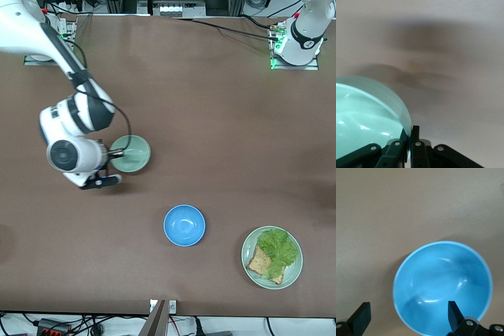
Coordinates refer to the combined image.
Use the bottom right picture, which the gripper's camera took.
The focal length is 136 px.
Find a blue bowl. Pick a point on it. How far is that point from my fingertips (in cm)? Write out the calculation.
Where the fingertips would meet: at (409, 304), depth ≈ 16.4 cm
Blue bowl: at (442, 287), depth ≈ 22.7 cm
Ahead = object depth - fingertip depth = 22.7 - 16.4 = 6.3 cm
Right of the fingertips ≈ 5.1 cm
Down from the fingertips ≈ -0.6 cm
Total distance = sqrt(ahead^2 + right^2 + down^2) = sqrt(6.3^2 + 5.1^2 + (-0.6)^2) = 8.1 cm
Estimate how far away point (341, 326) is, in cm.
10.4
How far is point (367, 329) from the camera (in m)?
0.23
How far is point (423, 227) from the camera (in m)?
0.23
